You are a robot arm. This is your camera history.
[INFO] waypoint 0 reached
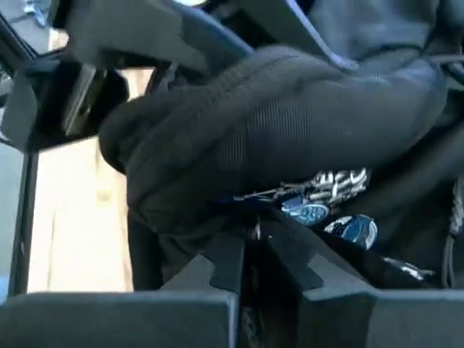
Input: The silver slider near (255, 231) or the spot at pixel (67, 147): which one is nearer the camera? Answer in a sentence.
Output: Between the silver slider near (255, 231) and the spot at pixel (67, 147), the lens is nearest to the silver slider near (255, 231).
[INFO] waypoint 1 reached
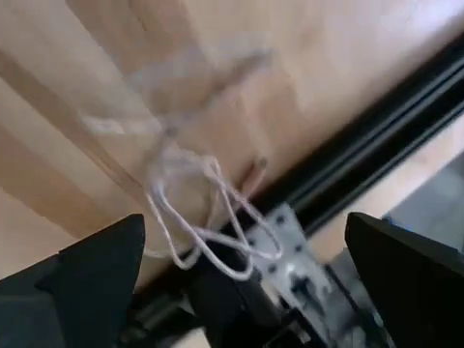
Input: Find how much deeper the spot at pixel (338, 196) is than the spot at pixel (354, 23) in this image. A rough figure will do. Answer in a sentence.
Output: The depth offset of the spot at pixel (338, 196) relative to the spot at pixel (354, 23) is 67 millimetres.
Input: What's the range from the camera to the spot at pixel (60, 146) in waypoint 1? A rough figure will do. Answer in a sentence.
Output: From where the picture was taken, the spot at pixel (60, 146) in waypoint 1 is about 163 millimetres away.
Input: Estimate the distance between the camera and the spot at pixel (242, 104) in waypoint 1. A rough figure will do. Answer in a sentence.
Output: The spot at pixel (242, 104) in waypoint 1 lies at roughly 208 millimetres from the camera.
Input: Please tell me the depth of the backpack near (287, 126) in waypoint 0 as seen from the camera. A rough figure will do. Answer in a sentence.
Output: Relative to the camera, the backpack near (287, 126) in waypoint 0 sits at a depth of 86 millimetres.
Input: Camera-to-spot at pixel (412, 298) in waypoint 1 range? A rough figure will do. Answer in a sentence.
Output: The camera sees the spot at pixel (412, 298) in waypoint 1 at a depth of 77 millimetres.
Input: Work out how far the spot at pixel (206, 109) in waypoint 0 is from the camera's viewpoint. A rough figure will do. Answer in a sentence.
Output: Seen from the camera, the spot at pixel (206, 109) in waypoint 0 lies at a depth of 85 millimetres.
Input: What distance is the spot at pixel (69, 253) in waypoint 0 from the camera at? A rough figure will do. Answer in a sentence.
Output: The picture puts the spot at pixel (69, 253) in waypoint 0 at a depth of 316 millimetres.
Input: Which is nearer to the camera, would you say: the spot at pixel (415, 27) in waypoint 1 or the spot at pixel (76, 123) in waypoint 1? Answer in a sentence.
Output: Comparing the spot at pixel (415, 27) in waypoint 1 and the spot at pixel (76, 123) in waypoint 1, the smaller distance from the camera belongs to the spot at pixel (76, 123) in waypoint 1.
